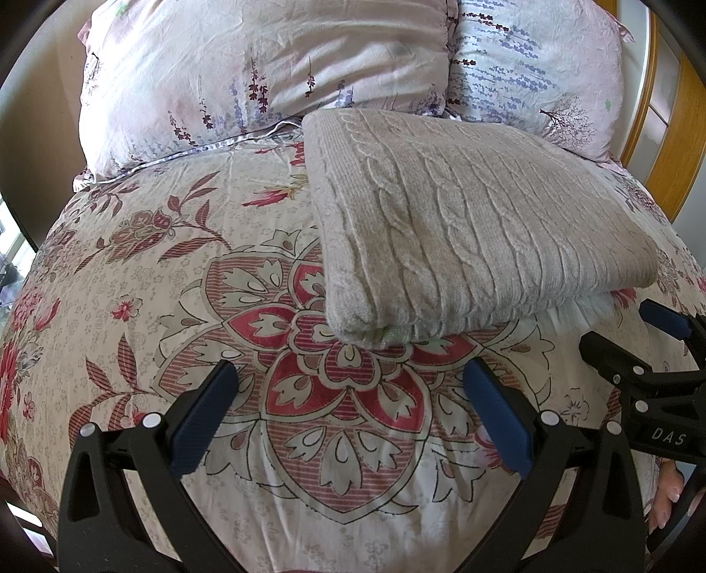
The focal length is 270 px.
the surface at <331, 100> depth estimate: 25.2 cm
the surface at <331, 119> camera depth: 15.8 cm
camera depth of the surface at <320, 501>: 7.9 cm
greater camera distance (the surface at <226, 112>, the surface at <308, 479>): the surface at <226, 112>
